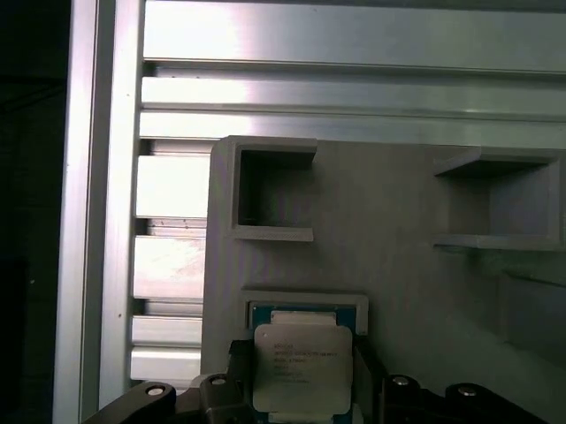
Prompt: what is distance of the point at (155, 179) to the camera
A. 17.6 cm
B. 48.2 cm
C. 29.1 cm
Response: A.

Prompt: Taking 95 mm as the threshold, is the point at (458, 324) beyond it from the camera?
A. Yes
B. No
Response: A.

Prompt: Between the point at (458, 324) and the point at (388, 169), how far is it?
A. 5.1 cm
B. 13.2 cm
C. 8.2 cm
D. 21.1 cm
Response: C.

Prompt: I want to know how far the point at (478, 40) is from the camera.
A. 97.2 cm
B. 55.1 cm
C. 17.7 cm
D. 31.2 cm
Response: C.

